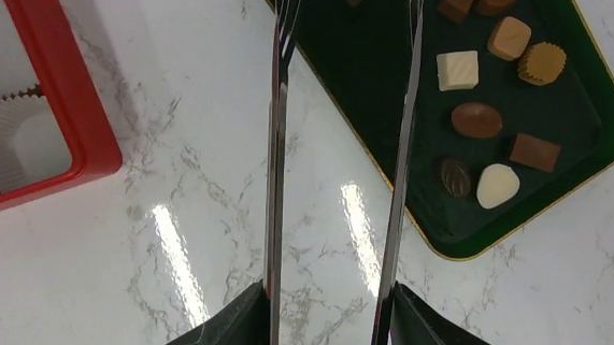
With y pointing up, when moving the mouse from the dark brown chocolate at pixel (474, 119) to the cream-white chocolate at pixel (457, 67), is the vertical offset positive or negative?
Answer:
positive
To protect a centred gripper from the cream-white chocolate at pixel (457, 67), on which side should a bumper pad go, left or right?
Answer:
right
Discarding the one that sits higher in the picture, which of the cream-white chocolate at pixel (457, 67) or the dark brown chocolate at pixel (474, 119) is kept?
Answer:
the dark brown chocolate
